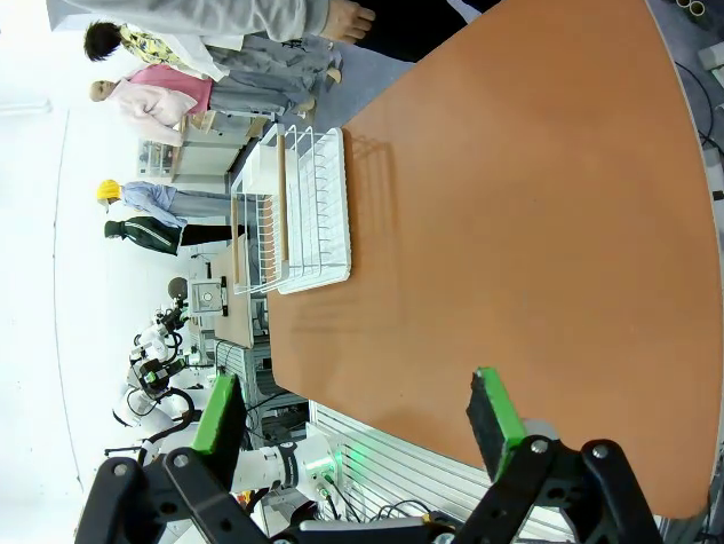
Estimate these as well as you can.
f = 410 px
**Question:** Please tell me the depth of the spot at pixel (33, 117) as seen from the camera.
**Answer:** ~3.79 meters

**Question:** From the camera, how far is the spot at pixel (5, 314)?
**Answer:** ~3.42 meters

**Question:** depth from camera for the spot at pixel (598, 36)
**Answer:** ~0.33 meters

**Question:** Looking at this photo, is the spot at pixel (651, 33) or the spot at pixel (161, 86) farther from where the picture was taken?
**Answer:** the spot at pixel (161, 86)

**Question:** Depth reading at the spot at pixel (48, 105)?
**Answer:** ~3.86 meters

